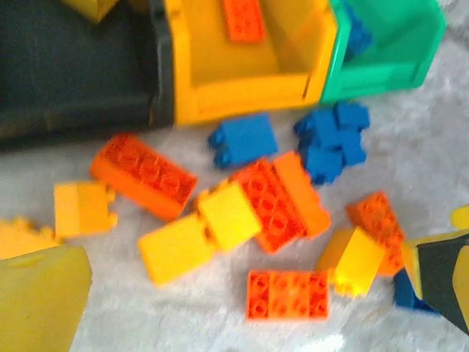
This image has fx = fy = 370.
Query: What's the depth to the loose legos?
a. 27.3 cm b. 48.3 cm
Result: a.
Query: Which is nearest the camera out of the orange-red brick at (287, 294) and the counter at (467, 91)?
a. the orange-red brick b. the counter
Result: a.
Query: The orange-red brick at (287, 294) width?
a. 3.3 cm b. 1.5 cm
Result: a.
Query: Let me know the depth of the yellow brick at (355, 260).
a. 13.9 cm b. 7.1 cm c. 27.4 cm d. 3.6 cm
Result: c.
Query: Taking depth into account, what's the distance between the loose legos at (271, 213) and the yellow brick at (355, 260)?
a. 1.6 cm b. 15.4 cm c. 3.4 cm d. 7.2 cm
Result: d.
